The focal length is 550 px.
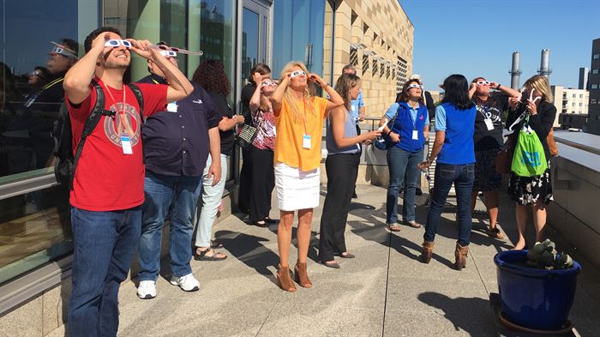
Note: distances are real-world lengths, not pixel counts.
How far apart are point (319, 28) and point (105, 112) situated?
1128 cm

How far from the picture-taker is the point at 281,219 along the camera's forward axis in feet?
14.9

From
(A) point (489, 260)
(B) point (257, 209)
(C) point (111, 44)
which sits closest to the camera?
(C) point (111, 44)

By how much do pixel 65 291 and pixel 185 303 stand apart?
0.90 m

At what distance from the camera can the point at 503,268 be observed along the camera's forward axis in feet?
11.5

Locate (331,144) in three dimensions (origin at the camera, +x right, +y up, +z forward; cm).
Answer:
(30, 23, 522)

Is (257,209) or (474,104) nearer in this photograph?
(474,104)

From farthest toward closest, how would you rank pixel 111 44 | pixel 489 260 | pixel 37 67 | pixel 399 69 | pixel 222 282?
pixel 399 69, pixel 489 260, pixel 222 282, pixel 37 67, pixel 111 44

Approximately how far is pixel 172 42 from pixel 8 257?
10.7 feet

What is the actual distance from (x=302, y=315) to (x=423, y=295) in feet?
3.58

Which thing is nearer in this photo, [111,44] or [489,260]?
[111,44]

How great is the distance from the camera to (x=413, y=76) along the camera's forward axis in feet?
23.0

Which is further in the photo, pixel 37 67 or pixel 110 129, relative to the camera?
pixel 37 67

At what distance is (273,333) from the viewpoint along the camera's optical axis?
3.74 m

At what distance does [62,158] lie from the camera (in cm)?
300

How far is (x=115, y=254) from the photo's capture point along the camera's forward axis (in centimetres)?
312

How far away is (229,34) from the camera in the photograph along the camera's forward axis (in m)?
7.46

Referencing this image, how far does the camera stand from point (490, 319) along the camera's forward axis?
13.2ft

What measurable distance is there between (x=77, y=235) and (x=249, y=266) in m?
2.46

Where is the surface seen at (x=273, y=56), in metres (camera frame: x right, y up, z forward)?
(-0.47, 1.97, 9.70)

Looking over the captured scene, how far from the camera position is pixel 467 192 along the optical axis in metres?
5.27

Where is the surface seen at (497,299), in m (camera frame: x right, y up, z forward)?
(1.40, -0.93, 3.92)

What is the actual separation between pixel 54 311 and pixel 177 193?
127 cm
